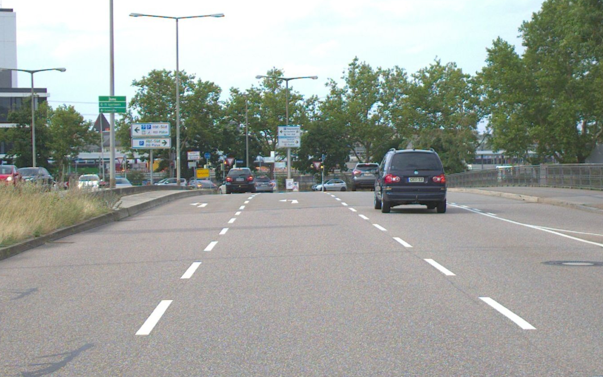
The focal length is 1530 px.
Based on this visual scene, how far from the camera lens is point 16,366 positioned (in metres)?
11.4

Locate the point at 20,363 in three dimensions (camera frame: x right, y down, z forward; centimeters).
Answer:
(-211, 131, 1156)

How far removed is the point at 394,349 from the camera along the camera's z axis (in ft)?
39.8

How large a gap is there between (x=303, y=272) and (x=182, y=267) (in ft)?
7.17

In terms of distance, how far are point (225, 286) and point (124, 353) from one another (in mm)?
6212

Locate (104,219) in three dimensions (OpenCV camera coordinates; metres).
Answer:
(-4.65, 0.72, 36.26)

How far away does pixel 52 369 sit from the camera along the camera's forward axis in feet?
37.1

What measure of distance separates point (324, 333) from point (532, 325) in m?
1.90

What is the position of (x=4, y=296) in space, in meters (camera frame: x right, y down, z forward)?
(-3.40, 1.23, 17.56)

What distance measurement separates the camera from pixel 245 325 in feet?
45.8

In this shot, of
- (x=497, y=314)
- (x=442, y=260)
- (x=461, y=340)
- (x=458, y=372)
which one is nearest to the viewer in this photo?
(x=458, y=372)

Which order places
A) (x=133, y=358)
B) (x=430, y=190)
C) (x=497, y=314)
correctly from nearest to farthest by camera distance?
(x=133, y=358)
(x=497, y=314)
(x=430, y=190)

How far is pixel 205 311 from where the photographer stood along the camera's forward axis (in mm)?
15229

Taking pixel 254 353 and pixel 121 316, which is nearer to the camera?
pixel 254 353

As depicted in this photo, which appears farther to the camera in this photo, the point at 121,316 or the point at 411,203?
the point at 411,203

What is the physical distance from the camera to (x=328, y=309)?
15.4 meters

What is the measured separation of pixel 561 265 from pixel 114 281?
6.30m

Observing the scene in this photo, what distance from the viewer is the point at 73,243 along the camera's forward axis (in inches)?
1152

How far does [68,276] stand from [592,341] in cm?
975

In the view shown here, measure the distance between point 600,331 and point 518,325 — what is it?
80 centimetres

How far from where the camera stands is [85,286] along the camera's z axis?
18.7m

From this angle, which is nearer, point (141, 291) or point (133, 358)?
point (133, 358)

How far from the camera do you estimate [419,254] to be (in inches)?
926
